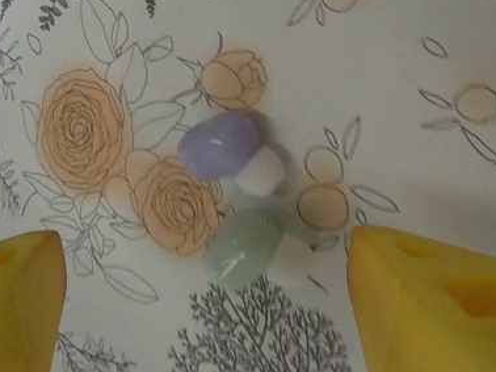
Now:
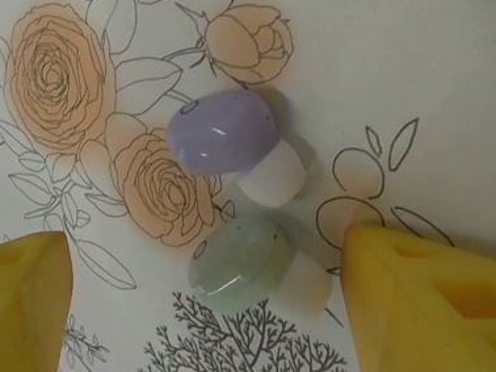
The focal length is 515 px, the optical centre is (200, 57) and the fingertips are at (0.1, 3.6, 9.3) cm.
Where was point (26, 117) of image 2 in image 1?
[56, 166]
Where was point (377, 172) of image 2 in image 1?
[337, 163]
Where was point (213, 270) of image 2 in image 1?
[218, 258]
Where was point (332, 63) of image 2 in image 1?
[295, 86]
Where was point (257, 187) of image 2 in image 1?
[248, 181]
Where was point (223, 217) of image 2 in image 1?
[226, 220]
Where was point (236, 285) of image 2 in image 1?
[237, 265]
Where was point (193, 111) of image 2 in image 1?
[195, 129]
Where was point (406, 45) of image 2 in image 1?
[344, 66]
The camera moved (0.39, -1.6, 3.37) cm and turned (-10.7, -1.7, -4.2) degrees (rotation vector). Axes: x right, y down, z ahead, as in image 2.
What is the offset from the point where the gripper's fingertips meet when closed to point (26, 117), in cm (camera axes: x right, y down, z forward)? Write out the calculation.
In image 1: (56, 166)
Lens distortion: small
Without the rotation = (56, 166) rotated by (10.7, 1.7, 4.2) degrees = (71, 58)
Disparity in y = 58 - 117 = -59 px
Pixels from centre = 58 - 57 = 1 px
Depth = (focal length * move down - pixels from centre * move ahead) / disparity = (515 * (-1.6) - 1 * 3.37) / (-59) = (-824 - 3.37) / (-59) = -827.37 / (-59) = 14.0 cm
Right of the camera = (x - centre x) * depth / focal length = (26 - 200) * 14.0 / 515 = -4.7 cm
Down from the camera = (y - centre y) * depth / focal length = (117 - 57) * 14.0 / 515 = 1.6 cm
Offset = (right, down, depth) - fingertips = (-4.7, 1.6, 14.0) - (0.1, 3.6, 9.3) = (-4.8, -2.0, 4.7) cm
Between the fingers? no
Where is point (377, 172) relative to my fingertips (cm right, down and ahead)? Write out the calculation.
In image 1: (337, 163)
Lens distortion: small
Without the rotation = (337, 163) rotated by (10.7, 1.7, 4.2) degrees = (346, 76)
Disparity in y = 76 - 172 = -96 px
Pixels from centre = 76 - 57 = 19 px
Depth = (focal length * move down - pixels from centre * move ahead) / disparity = (515 * (-1.6) - 19 * 3.37) / (-96) = (-824 - 64.03) / (-96) = -888.03 / (-96) = 9.3 cm
Right of the camera = (x - centre x) * depth / focal length = (377 - 200) * 9.3 / 515 = 3.2 cm
Down from the camera = (y - centre y) * depth / focal length = (172 - 57) * 9.3 / 515 = 2.1 cm
Offset = (right, down, depth) - fingertips = (3.2, 2.1, 9.3) - (0.1, 3.6, 9.3) = (3.1, -1.5, 0.0) cm
Between the fingers? maybe
